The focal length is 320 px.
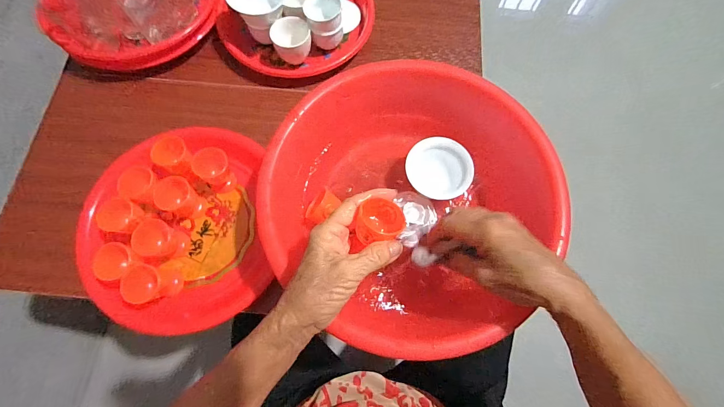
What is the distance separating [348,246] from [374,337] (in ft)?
0.283

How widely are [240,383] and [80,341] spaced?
869mm

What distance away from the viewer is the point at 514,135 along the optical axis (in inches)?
14.93

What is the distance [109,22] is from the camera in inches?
19.24

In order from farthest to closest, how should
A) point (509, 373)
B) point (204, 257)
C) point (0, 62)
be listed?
point (0, 62), point (509, 373), point (204, 257)

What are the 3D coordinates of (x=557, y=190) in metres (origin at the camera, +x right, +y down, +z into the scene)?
(0.209, -0.014, 0.346)

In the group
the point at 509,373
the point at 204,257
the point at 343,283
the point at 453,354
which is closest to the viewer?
the point at 343,283

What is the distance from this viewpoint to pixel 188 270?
413 mm

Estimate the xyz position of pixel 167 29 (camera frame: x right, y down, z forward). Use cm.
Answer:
(-29.7, -26.4, 49.4)

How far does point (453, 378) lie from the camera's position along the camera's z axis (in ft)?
1.745

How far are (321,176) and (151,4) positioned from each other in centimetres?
35.8

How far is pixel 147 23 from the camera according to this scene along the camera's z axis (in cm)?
47.5

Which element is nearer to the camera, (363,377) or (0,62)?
(363,377)

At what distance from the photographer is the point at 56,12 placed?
0.448 meters

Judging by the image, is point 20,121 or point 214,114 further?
point 20,121

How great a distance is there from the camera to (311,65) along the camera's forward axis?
20.26 inches

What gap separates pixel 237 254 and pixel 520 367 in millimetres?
466

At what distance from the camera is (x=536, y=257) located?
261 mm

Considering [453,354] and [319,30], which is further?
[319,30]

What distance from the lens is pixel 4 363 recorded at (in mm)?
678

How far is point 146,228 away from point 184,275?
0.242ft

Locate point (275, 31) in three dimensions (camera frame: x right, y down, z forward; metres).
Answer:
(-0.125, -0.248, 0.468)

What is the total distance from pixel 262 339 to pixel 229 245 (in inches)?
7.82
